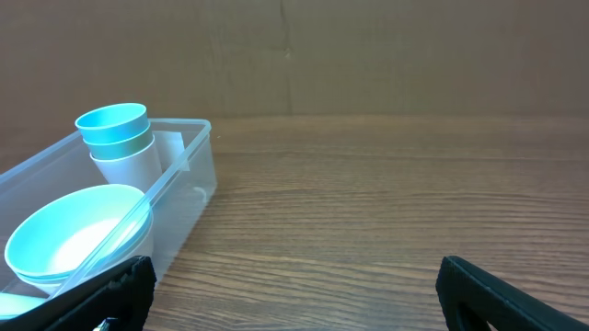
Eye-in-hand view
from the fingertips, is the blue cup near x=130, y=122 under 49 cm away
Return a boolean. True
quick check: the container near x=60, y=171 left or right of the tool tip Left
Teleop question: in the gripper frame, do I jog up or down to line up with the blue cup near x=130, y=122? Down
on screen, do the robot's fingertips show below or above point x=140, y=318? Above
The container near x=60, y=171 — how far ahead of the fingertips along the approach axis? 25.4 cm
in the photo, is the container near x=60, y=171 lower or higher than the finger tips Higher
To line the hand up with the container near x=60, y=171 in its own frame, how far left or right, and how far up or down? 28.7 cm left, 8.8 cm down
